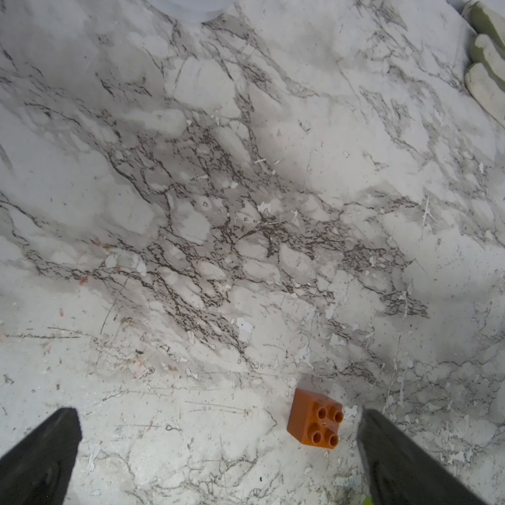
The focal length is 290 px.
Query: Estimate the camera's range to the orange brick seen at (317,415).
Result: 8.1 inches
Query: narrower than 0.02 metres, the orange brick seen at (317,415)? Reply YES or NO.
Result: NO
